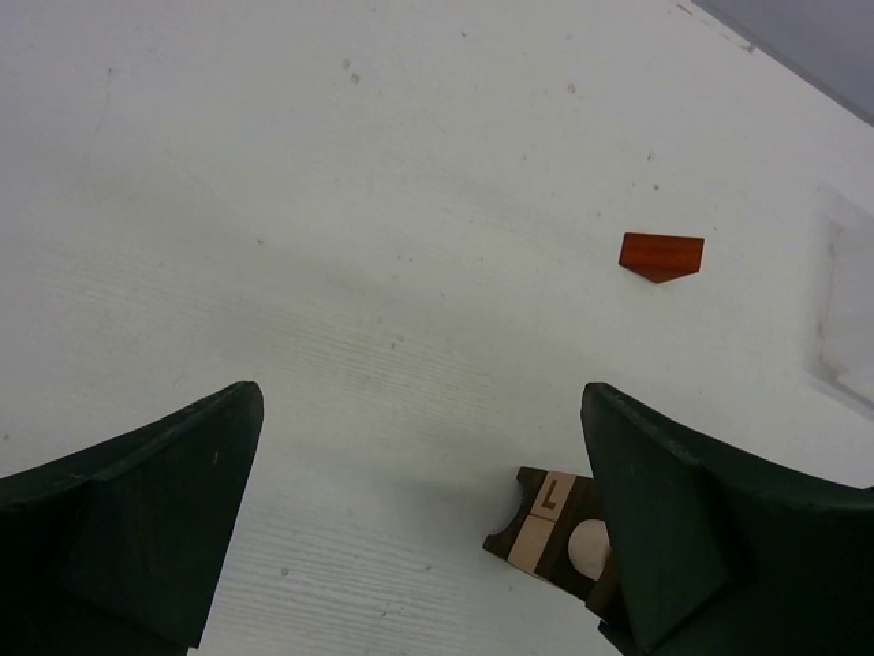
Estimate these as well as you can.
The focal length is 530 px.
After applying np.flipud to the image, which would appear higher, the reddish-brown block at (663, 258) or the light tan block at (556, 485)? the light tan block
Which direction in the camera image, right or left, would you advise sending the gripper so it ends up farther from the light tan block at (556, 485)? left
